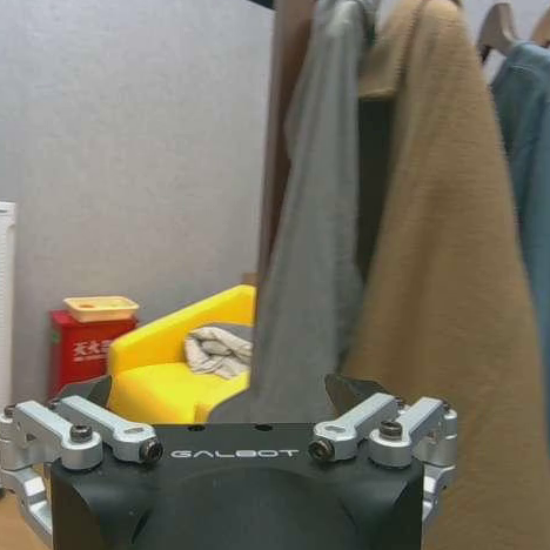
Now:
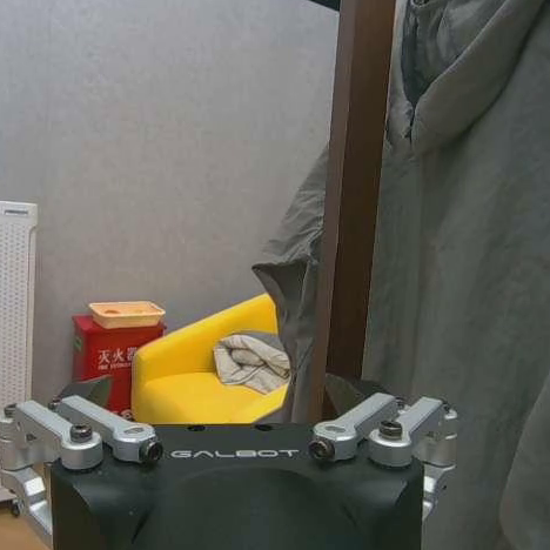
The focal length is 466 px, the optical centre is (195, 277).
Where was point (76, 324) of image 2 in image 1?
[53, 319]
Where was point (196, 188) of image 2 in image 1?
[168, 188]
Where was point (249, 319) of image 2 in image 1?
[218, 311]
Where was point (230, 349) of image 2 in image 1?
[200, 340]
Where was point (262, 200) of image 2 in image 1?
[231, 199]
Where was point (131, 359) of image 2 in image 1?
[105, 350]
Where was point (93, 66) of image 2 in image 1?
[68, 71]
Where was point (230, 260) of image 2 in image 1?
[201, 256]
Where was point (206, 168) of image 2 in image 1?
[177, 169]
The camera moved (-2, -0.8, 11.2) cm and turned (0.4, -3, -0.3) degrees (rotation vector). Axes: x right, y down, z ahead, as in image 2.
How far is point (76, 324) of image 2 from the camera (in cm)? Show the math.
Same point in image 1: (53, 319)
Lens distortion: small
With the camera's turn undone = (53, 319) rotated by (-0.4, 3, 0.3) degrees = (79, 321)
Shift in x = 79 - 76 = 3 px, too small to triangulate
Estimated depth ~ 190.6 cm
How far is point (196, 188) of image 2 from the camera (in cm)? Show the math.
Same point in image 1: (168, 188)
Lens distortion: small
With the camera's turn undone = (168, 188) rotated by (-0.4, 3, 0.3) degrees = (193, 191)
Shift in x = 193 - 196 = -3 px, too small to triangulate
Estimated depth ~ 212.4 cm
